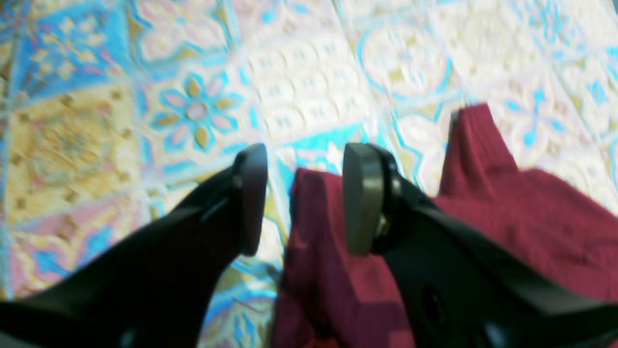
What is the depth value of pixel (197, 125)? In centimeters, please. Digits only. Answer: 20.3
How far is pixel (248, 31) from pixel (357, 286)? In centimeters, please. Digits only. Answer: 22.9
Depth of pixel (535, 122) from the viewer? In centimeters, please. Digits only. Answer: 22.4
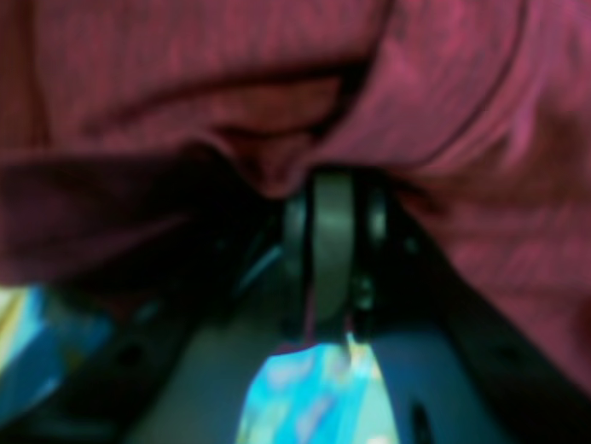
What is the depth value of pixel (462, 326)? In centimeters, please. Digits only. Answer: 6.7
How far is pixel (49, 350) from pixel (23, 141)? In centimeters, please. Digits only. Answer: 4.4
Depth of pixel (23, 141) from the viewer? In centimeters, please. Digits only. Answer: 8.7
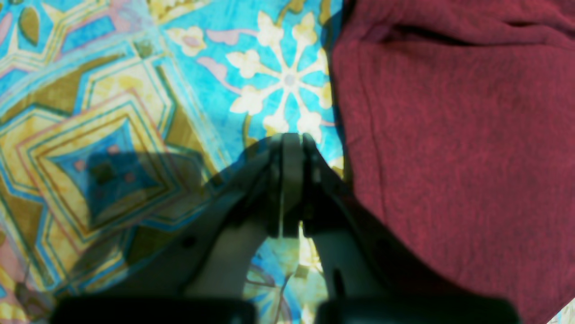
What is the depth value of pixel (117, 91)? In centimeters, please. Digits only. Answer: 10.2
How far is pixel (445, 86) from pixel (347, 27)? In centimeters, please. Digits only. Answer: 6.3
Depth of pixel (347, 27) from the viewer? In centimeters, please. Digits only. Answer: 12.1
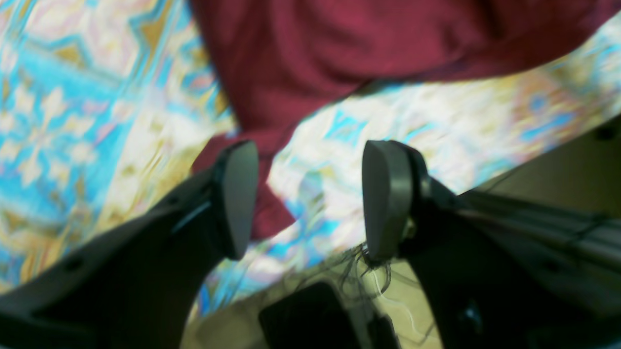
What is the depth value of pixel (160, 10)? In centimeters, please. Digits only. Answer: 17.8
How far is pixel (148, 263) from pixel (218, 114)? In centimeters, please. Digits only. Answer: 14.1
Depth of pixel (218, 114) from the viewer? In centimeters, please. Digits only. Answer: 19.0
